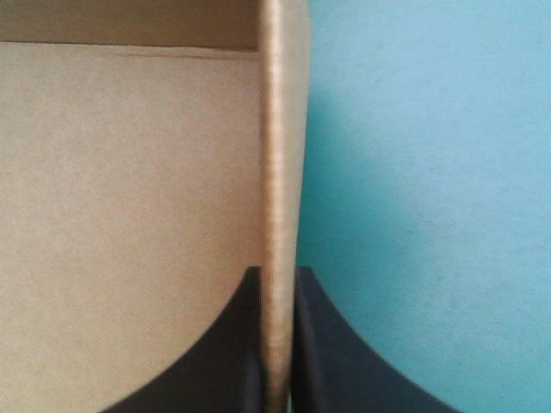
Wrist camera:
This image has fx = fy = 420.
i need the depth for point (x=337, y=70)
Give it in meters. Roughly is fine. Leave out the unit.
0.22

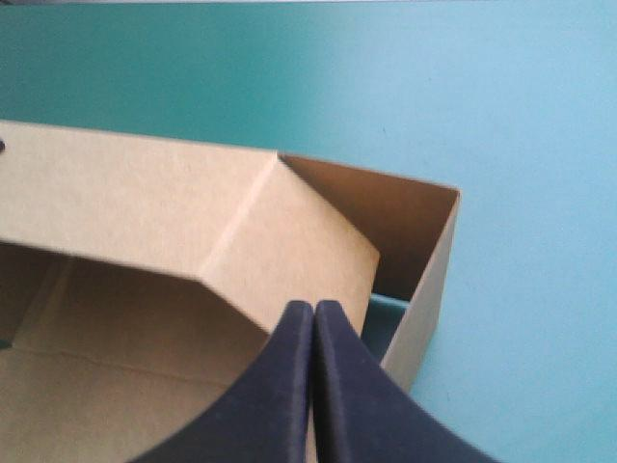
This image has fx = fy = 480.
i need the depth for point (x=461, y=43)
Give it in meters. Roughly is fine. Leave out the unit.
0.56

